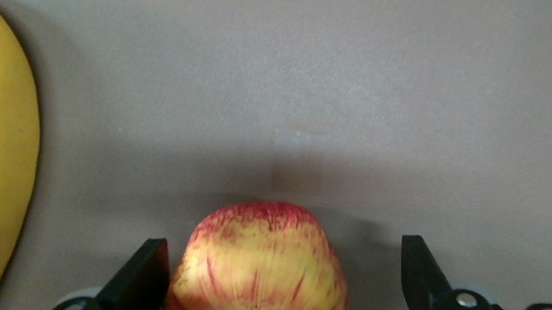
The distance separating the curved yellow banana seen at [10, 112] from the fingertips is 13.1 centimeters.
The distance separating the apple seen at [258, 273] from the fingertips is 3.5 centimeters.
